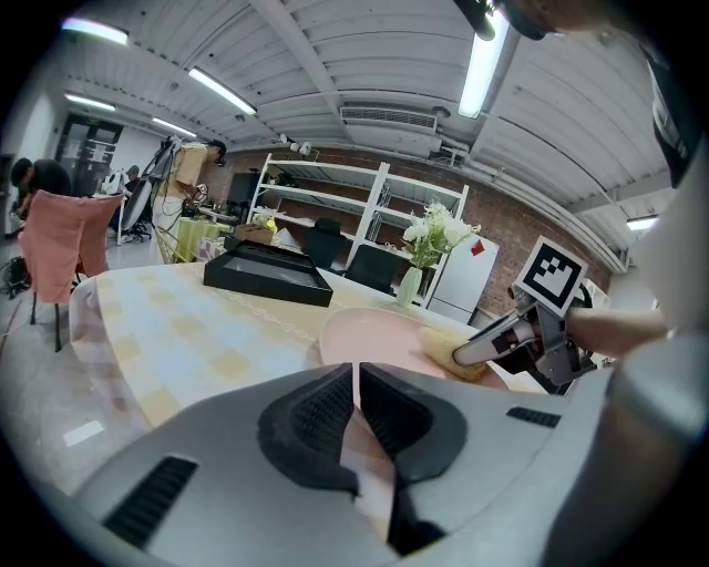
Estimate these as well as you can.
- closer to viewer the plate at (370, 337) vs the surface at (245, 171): The plate at (370, 337).
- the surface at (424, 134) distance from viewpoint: 5.2 feet.
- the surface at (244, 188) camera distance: 8.9 feet.
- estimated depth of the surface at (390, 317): 1.0 feet.
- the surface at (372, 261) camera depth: 5.7 feet.
